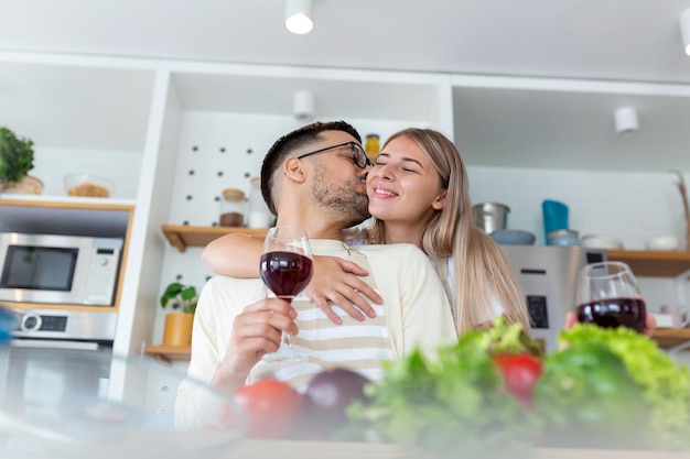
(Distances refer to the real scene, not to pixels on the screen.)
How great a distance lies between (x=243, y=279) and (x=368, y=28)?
5.50ft

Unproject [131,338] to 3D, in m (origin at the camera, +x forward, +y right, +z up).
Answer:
(2.63, -0.89, -0.46)

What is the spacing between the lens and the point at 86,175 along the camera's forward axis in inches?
119

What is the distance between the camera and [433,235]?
6.03ft

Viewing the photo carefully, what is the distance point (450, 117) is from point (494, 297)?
1.58m

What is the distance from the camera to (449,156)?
1885 mm

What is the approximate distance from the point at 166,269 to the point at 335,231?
1690 millimetres

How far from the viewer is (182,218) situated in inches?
126

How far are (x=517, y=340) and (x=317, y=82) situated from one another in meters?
2.72

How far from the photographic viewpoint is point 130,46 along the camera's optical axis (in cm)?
299

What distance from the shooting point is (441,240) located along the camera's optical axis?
1791mm

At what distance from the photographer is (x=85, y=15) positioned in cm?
277

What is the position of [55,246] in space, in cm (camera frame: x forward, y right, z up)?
(280, -128, -7)

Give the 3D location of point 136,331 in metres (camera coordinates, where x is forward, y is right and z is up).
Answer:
(2.70, -0.89, -0.44)

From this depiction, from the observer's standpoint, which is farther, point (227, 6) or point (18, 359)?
point (227, 6)

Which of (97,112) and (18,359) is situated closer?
(18,359)

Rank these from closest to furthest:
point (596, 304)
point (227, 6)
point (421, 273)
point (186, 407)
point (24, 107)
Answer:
point (186, 407) < point (596, 304) < point (421, 273) < point (227, 6) < point (24, 107)

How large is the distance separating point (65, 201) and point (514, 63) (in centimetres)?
220

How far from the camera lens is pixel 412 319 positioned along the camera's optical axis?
132cm

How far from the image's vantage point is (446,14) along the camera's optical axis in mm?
2695

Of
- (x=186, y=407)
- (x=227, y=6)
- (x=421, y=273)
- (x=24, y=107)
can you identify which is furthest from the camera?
(x=24, y=107)

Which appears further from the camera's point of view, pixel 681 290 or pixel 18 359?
pixel 681 290

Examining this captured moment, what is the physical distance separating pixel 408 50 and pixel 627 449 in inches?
106
